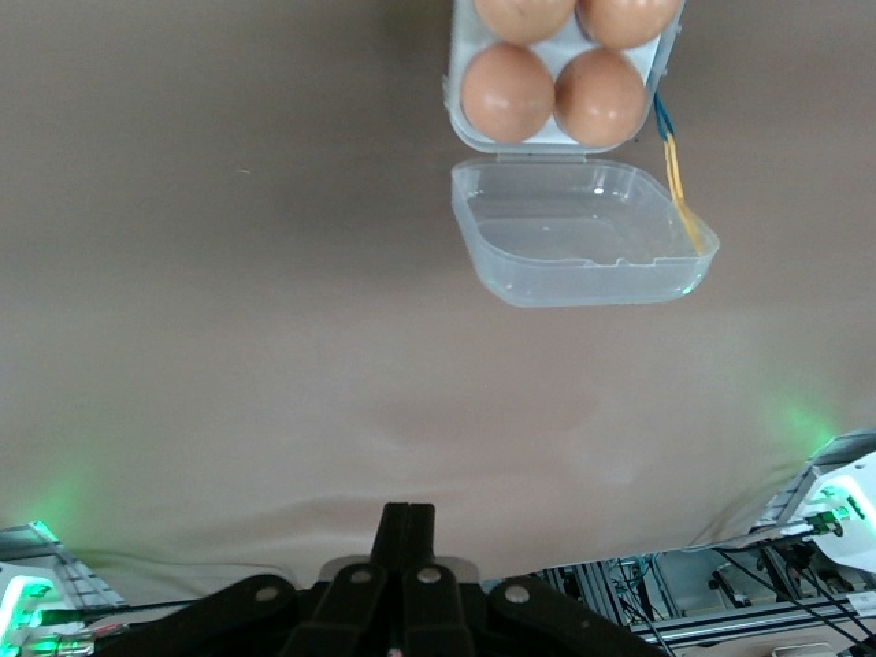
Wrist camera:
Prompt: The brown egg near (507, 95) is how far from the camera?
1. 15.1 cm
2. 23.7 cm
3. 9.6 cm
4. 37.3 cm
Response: 2

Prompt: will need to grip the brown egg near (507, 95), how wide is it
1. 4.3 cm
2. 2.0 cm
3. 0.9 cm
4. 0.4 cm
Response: 1

